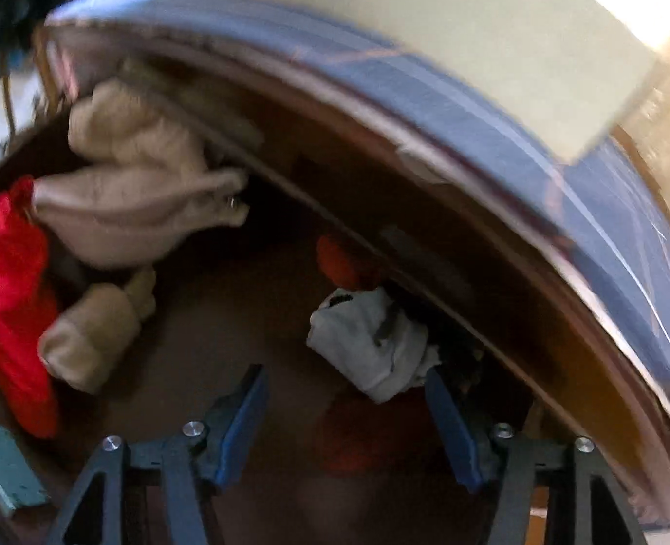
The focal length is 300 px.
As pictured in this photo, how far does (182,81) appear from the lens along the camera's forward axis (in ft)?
0.338

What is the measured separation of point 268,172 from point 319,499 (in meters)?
0.181

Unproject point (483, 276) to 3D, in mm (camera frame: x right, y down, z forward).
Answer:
(46, 1, 84)

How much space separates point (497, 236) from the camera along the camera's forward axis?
0.235 ft

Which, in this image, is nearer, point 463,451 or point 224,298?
point 463,451

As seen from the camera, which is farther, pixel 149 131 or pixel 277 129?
pixel 149 131

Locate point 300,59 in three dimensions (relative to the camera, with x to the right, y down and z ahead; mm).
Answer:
(-12, -71, 81)

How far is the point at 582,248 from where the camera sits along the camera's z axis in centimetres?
7.3

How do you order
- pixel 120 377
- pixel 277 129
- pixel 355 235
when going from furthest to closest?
pixel 120 377, pixel 355 235, pixel 277 129

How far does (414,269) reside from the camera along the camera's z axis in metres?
0.108

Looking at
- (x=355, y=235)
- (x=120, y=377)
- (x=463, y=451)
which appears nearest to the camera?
(x=463, y=451)

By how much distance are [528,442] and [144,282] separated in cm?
20.9

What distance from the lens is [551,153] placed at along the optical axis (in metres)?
0.109

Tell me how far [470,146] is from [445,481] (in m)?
0.181

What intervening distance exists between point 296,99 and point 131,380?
184 millimetres

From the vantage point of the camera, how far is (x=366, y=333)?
0.561 ft

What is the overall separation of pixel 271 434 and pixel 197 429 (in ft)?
0.331

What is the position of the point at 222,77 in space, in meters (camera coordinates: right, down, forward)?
(-0.041, -0.071, 0.087)

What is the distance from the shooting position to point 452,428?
0.082 m

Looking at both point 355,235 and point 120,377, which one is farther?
point 120,377

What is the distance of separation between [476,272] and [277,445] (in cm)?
14.7

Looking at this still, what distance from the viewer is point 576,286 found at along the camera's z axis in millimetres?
67

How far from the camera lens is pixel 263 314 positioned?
0.193m
